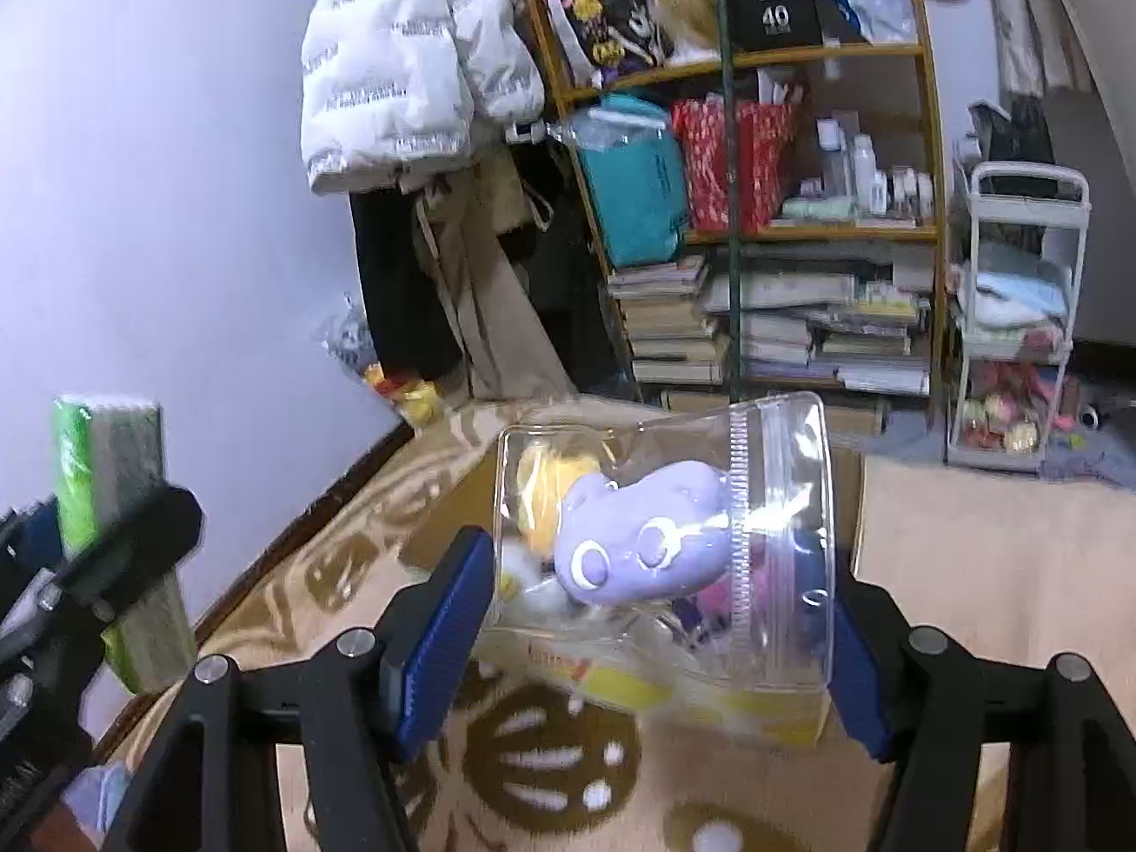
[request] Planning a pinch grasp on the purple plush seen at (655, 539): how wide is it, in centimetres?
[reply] From the image, the width of the purple plush seen at (655, 539) is estimated at 2.3 cm.
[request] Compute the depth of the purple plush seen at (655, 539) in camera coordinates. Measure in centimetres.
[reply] Relative to the camera, the purple plush seen at (655, 539) sits at a depth of 9.9 cm.
